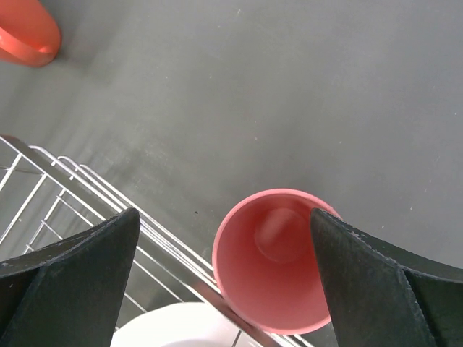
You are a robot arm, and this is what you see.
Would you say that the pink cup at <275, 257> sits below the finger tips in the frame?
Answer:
yes
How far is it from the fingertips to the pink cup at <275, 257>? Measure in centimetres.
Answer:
about 12.4 centimeters
